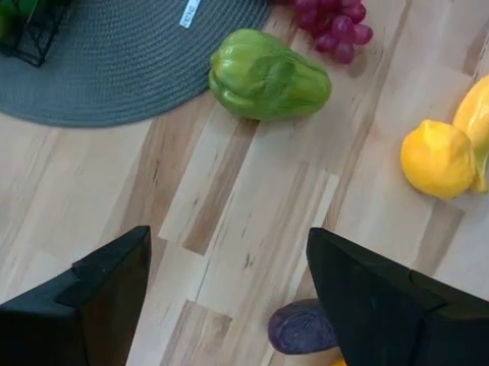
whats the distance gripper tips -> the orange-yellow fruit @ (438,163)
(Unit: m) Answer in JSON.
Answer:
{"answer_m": 0.242}
